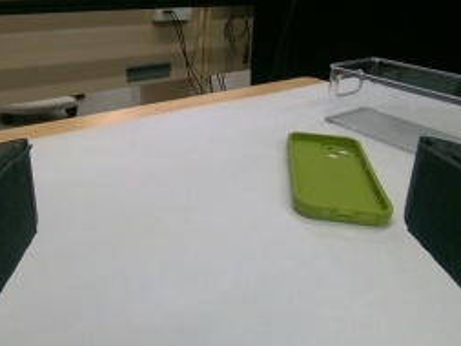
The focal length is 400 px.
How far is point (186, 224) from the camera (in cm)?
30.3
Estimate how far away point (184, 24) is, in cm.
167.9
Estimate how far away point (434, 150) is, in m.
0.09
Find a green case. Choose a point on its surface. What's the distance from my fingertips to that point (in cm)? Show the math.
Where the fingertips would meet: at (210, 155), depth ~ 11.4 cm
Green case: at (339, 193), depth ~ 34.5 cm
Forward = object depth - fingertip depth = 34.5 - 11.4 = 23.1 cm
Right of the fingertips ~ 13.3 cm
Down from the fingertips ~ 4.9 cm
Total distance = sqrt(forward**2 + right**2 + down**2) = sqrt(23.1**2 + 13.3**2 + 4.9**2) = 27.1 cm
